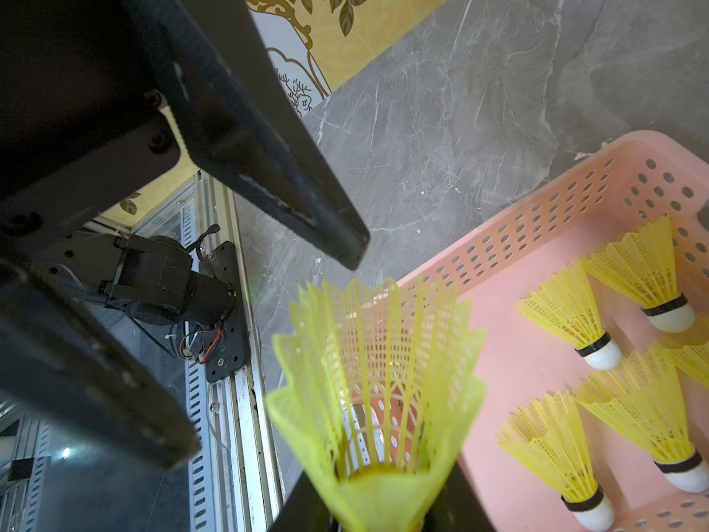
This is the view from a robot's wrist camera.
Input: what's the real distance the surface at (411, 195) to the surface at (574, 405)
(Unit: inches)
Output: 10.3 inches
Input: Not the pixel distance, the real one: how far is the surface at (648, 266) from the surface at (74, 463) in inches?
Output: 31.4 inches
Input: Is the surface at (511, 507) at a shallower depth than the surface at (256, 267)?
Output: yes
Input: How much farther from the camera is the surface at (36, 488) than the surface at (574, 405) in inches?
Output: 13.1 inches
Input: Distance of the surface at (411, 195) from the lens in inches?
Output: 14.8 inches
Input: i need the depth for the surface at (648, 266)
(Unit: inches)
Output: 8.1 inches
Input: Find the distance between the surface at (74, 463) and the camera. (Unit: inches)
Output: 20.4 inches
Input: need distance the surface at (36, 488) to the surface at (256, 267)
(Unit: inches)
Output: 20.6 inches
